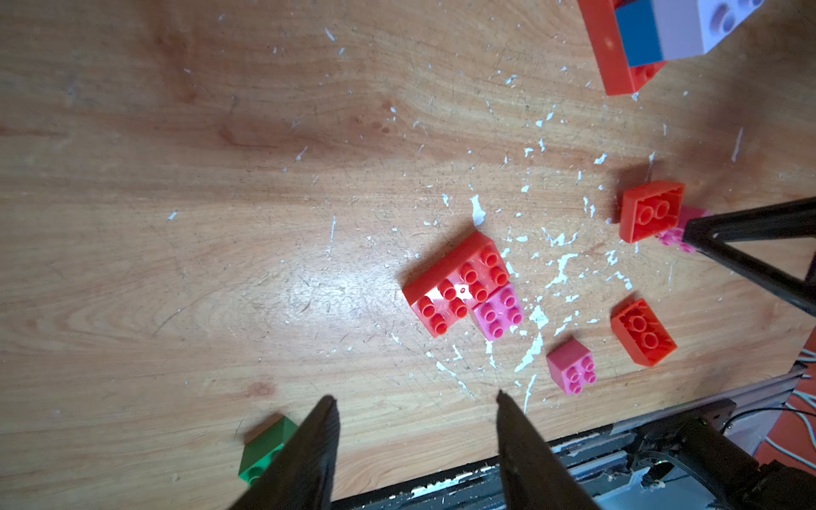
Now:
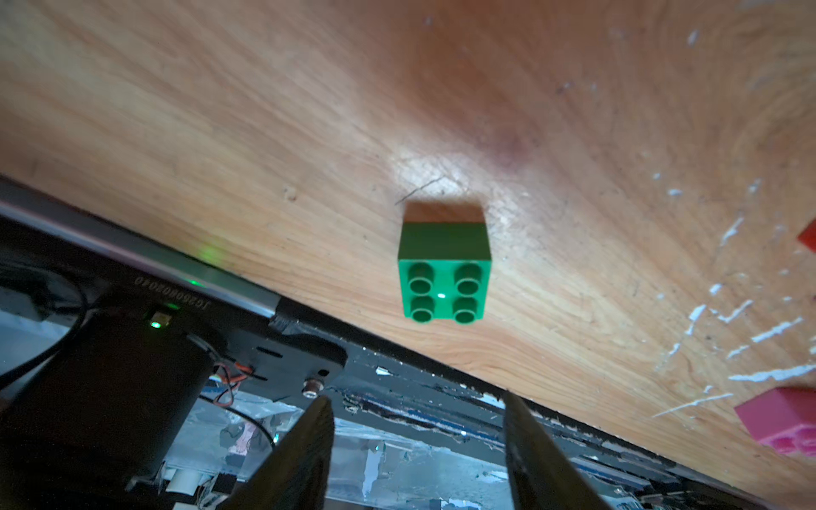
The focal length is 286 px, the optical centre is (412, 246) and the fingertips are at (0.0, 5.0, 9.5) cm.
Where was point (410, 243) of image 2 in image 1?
[249, 454]
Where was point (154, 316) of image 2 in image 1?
out of view
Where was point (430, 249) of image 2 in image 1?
[259, 451]
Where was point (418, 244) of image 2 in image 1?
[253, 452]
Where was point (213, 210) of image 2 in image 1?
out of view
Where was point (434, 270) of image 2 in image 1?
[262, 465]
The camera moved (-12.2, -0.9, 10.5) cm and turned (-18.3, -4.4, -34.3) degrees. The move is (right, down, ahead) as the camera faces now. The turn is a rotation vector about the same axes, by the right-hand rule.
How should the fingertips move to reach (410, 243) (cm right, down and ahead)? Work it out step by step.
In image 1: (249, 454)
Lens distortion: small
With the camera's turn undone = (249, 454) rotated by (18.3, 4.4, 34.3) degrees = (240, 239)
Parallax in x = 240 − 410 = -170 px
Pixels from centre = 240 − 412 = -172 px
Depth = (focal length × move right − pixels from centre × move ahead) ÷ parallax = (286 × (-12.2) − (-172) × 10.5) ÷ (-170) = (-3489.2 − (-1806)) ÷ (-170) = -1683.2 ÷ (-170) = 9.9 cm
Right of the camera = (x − centre x) × depth ÷ focal length = (410 − 412) × 9.9 ÷ 286 = -0.1 cm
Down from the camera = (y − centre y) × depth ÷ focal length = (243 − 246) × 9.9 ÷ 286 = -0.1 cm
Offset = (right, down, depth) − fingertips = (-0.1, -0.1, 9.9) − (0.0, 5.0, 9.5) = (-0.1, -5.1, 0.4) cm
Would the fingertips close on that exact spot? no
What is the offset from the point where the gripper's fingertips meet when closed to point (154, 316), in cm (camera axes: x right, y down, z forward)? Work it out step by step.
In image 1: out of view, so can't triangulate
Estimated depth ≈ 14.4 cm
Right of the camera ≈ -13.1 cm
Down from the camera ≈ 3.3 cm
Offset = (right, down, depth) − fingertips = (-13.1, 3.3, 14.4) − (0.0, 5.0, 9.5) = (-13.1, -1.7, 4.9) cm
Would the fingertips close on that exact spot? no
